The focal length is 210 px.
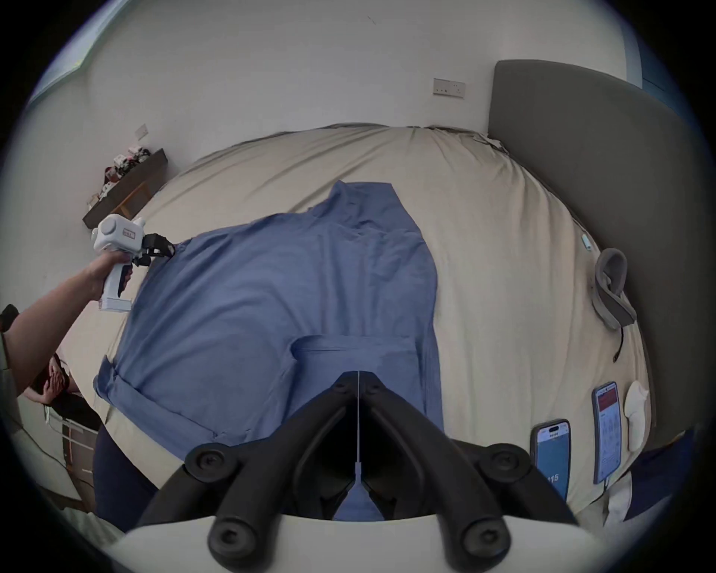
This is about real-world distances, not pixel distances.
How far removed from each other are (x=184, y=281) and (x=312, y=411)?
16.78 inches

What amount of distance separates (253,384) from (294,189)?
46.8cm

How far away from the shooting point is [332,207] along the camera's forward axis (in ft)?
1.358

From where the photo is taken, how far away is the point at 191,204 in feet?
1.857

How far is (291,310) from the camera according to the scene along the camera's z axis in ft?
0.928

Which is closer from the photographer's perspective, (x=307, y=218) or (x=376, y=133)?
(x=307, y=218)

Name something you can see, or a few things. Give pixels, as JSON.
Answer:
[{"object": "headboard", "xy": [588, 163]}]

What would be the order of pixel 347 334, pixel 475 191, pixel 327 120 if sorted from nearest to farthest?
pixel 347 334, pixel 475 191, pixel 327 120

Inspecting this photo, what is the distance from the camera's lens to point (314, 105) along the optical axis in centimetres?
87.7

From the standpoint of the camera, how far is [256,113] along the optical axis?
88.4 centimetres

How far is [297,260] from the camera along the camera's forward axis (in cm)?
33.9

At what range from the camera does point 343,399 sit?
0.083 meters

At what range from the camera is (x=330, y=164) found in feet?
1.928

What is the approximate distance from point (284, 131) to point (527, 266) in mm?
1357

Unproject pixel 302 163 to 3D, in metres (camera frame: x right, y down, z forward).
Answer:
(-0.184, -0.411, 0.617)

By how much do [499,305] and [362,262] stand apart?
21.9 centimetres

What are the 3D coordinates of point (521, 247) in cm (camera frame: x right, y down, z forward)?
(32.0, -7.8, 33.0)

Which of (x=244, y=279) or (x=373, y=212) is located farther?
(x=373, y=212)
